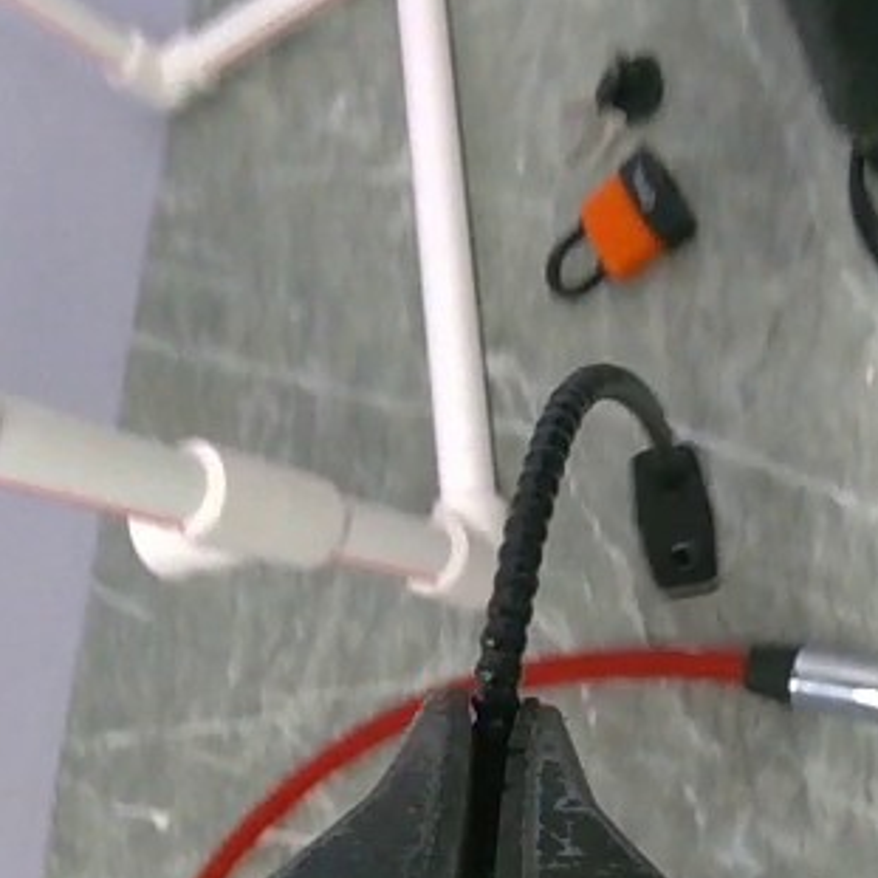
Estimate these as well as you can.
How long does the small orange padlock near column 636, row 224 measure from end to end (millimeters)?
In real life, the small orange padlock near column 636, row 224 is about 75 mm long.
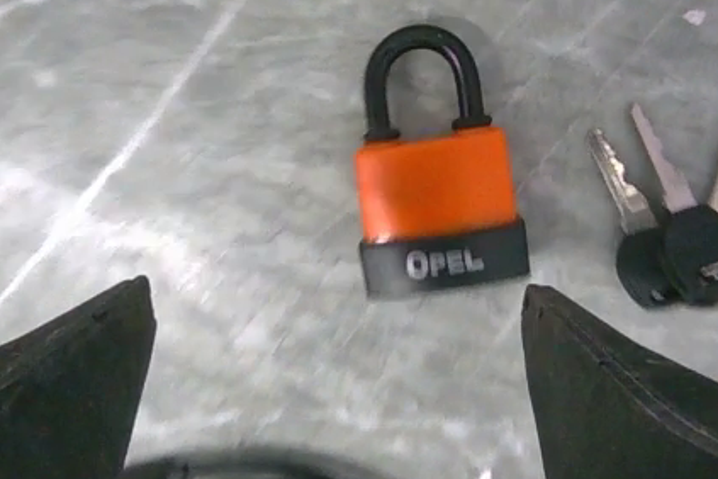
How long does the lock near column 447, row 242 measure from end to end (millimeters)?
In real life, the lock near column 447, row 242 is about 72 mm long.
